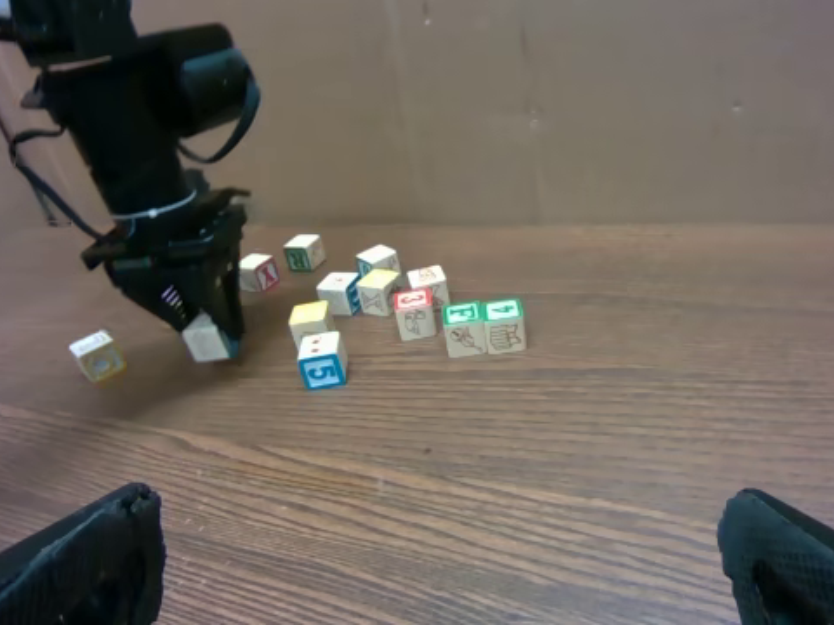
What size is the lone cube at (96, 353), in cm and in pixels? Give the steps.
Real size ≈ 4.0 cm
Endpoints: (87, 335), (108, 377)
Size in pixels = sqrt((108 - 87)^2 + (377 - 335)^2) = 47 px
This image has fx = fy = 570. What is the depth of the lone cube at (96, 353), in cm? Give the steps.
Distance = focal length * real size / size in pixels = 570 * 4.0 / 47 = 48.5 cm
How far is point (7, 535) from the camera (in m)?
0.34
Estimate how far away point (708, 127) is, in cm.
53.5
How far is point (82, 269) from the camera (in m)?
0.73
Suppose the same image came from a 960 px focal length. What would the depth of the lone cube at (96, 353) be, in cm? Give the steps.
Distance = focal length * real size / size in pixels = 960 * 4.0 / 47 = 81.7 cm
